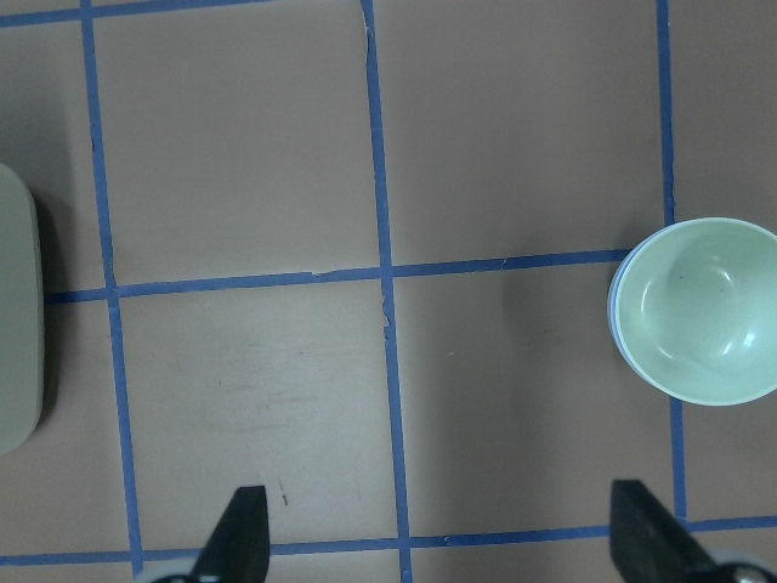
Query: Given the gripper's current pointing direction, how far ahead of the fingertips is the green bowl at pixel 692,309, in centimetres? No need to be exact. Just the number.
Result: 31
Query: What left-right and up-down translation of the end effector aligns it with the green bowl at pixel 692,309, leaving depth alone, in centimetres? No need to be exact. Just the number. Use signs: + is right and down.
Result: (24, -1)
